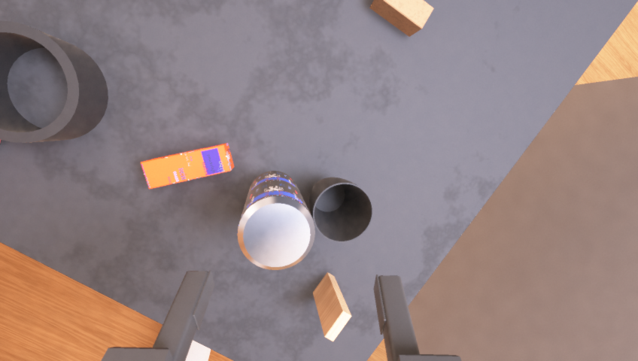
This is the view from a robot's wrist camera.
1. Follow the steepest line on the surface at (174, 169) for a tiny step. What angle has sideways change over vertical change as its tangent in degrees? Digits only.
90
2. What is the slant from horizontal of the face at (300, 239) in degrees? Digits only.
0
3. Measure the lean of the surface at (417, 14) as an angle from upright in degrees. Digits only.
90
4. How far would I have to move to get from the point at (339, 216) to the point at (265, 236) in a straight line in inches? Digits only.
5
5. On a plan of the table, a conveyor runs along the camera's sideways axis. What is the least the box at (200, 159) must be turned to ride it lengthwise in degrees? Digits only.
12
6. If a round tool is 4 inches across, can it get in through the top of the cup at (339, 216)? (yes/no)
No
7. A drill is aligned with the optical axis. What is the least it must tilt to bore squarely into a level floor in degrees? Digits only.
13
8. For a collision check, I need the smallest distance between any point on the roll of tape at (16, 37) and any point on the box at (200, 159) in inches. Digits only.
2
